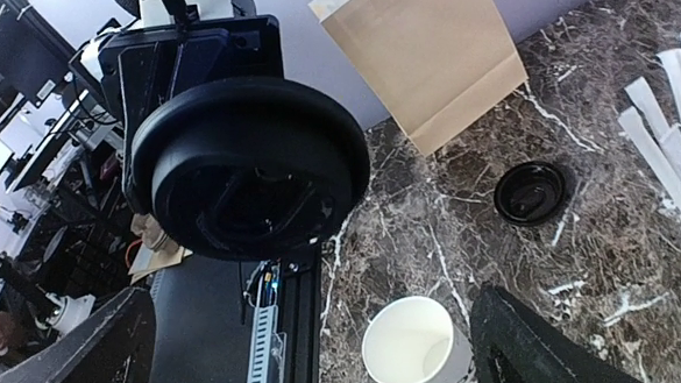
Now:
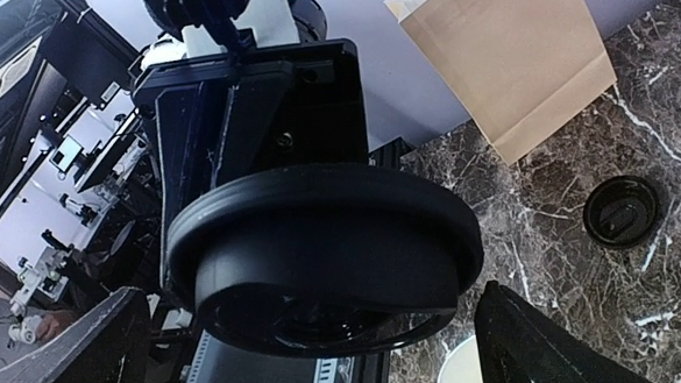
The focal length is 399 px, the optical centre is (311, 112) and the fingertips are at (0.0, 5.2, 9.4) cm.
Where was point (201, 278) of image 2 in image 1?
[159, 170]
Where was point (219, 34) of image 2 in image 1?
[172, 4]
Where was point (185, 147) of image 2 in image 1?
[144, 88]
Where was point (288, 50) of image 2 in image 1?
[224, 22]
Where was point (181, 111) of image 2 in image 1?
[139, 62]
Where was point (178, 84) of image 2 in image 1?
[137, 44]
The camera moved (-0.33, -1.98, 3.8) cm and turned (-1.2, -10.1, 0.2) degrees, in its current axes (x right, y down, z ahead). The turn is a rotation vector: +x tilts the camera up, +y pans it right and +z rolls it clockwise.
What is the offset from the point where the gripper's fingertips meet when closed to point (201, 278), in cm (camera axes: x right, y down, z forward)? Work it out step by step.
In image 1: (159, 170)
Lens distortion: too large to triangulate
Depth by eye ≈ 8.9 cm
Right of the camera ≈ -2.7 cm
Down from the camera ≈ 4.1 cm
Offset = (right, down, depth) - fingertips = (-2.7, 4.1, 8.9) - (0.0, 5.2, 9.4) = (-2.7, -1.1, -0.5) cm
Would the fingertips close on that exact spot? maybe
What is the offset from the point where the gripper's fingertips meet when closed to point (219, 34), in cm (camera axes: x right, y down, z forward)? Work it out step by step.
In image 1: (172, 4)
Lens distortion: too large to triangulate
Depth by eye ≈ 15.3 cm
Right of the camera = (x - centre x) · depth / focal length = (219 - 311) · 15.3 / 399 = -3.5 cm
Down from the camera = (y - centre y) · depth / focal length = (34 - 112) · 15.3 / 399 = -3.0 cm
Offset = (right, down, depth) - fingertips = (-3.5, -3.0, 15.3) - (0.0, 5.2, 9.4) = (-3.5, -8.2, 5.9) cm
Would the fingertips close on that exact spot? no
